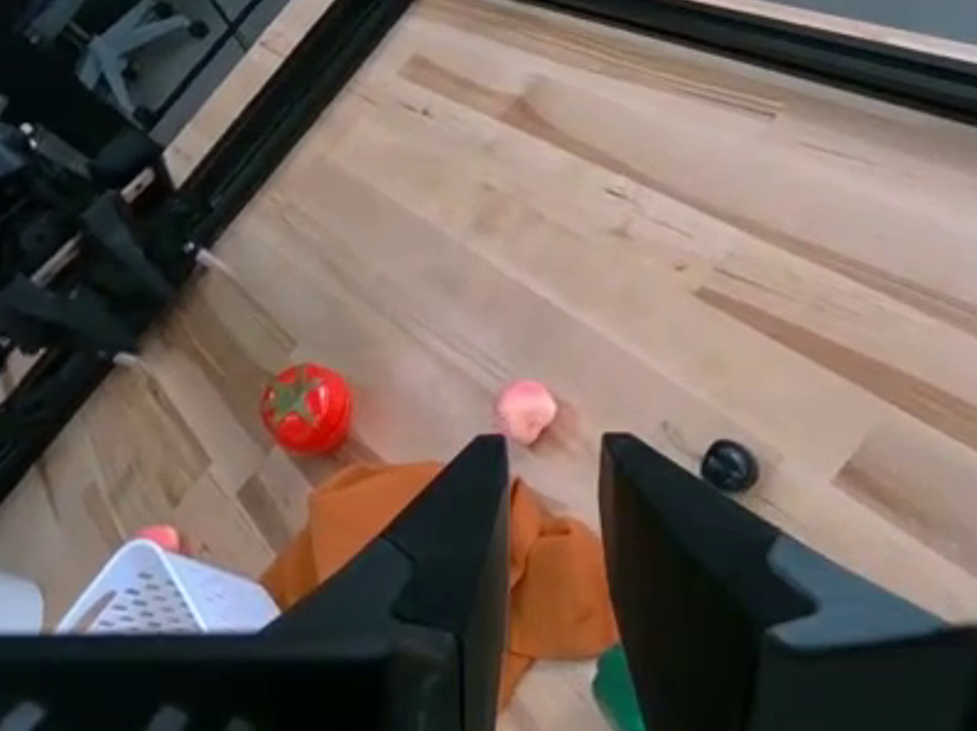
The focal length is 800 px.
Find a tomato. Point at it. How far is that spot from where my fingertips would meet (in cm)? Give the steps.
Where the fingertips would meet: at (564, 464), depth ≈ 10.9 cm
Tomato: at (305, 405), depth ≈ 47.1 cm
Ahead = object depth - fingertip depth = 47.1 - 10.9 = 36.2 cm
Right of the fingertips ≈ -11.8 cm
Down from the fingertips ≈ 2.7 cm
Total distance = sqrt(ahead^2 + right^2 + down^2) = sqrt(36.2^2 + (-11.8)^2 + 2.7^2) = 38.2 cm
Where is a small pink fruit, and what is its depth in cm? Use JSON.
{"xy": [529, 405], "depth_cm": 41.9}
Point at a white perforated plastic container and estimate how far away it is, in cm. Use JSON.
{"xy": [222, 597], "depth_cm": 40.0}
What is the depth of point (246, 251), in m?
0.651
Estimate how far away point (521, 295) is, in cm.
48.0
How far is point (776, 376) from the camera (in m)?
0.378
